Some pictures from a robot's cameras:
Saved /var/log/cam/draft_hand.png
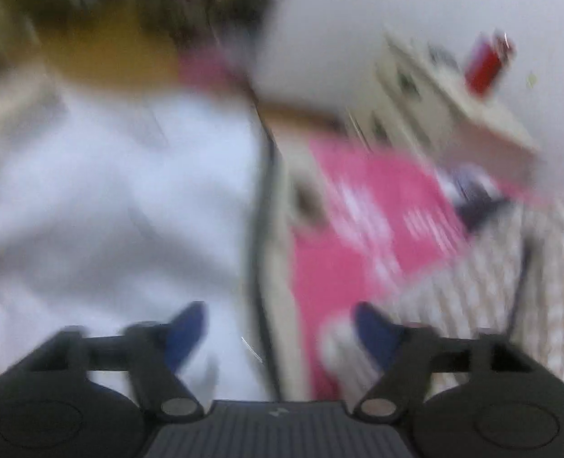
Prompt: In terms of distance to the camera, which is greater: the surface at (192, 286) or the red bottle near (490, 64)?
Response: The red bottle near (490, 64)

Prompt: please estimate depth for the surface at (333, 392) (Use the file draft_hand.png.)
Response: 0.246 m

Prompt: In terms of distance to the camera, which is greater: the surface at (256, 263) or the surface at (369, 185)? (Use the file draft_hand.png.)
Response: The surface at (369, 185)

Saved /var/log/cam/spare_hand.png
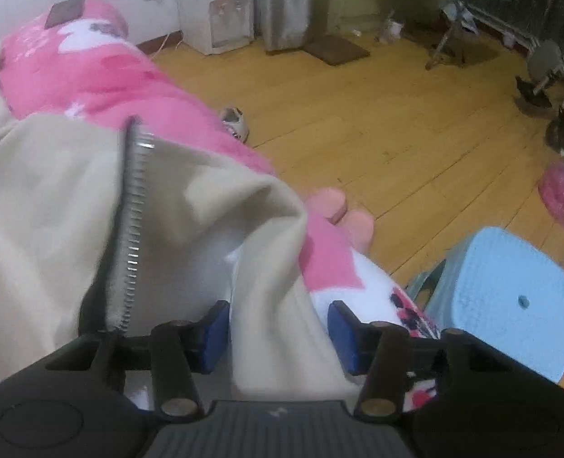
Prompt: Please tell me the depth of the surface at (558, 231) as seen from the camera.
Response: 0.874 m

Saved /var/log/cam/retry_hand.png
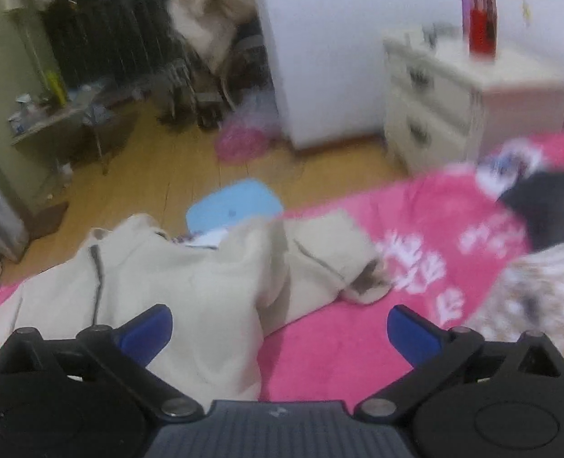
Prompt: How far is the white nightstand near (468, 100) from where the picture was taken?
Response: 0.684 m

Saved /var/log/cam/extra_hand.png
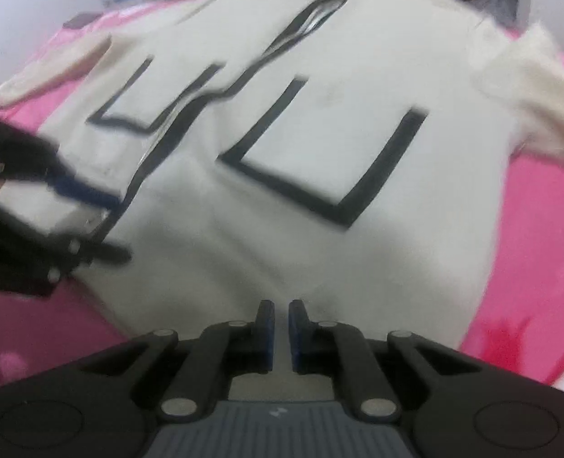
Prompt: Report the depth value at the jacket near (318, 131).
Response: 0.244 m

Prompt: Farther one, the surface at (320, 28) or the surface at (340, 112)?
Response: The surface at (320, 28)

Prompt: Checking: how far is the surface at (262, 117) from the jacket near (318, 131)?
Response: 0.051 m

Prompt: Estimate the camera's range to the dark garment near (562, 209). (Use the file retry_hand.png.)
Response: 0.315 m

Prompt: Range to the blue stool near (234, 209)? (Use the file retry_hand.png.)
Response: 0.930 m

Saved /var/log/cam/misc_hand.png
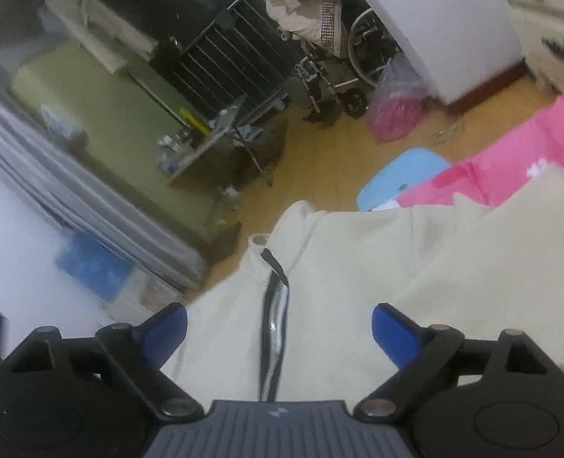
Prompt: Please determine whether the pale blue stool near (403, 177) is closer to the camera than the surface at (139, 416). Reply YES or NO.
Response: NO

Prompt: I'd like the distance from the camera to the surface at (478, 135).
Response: 1.064 m

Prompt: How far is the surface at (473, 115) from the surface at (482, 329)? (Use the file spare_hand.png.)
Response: 1.233 m

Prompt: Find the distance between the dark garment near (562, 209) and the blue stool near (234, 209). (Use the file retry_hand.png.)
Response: 0.781 m

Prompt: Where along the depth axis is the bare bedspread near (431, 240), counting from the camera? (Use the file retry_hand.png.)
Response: 0.404 m

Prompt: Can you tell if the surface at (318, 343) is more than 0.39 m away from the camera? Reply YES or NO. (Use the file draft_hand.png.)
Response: NO

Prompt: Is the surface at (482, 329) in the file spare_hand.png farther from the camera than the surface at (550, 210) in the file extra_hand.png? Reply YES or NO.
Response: YES

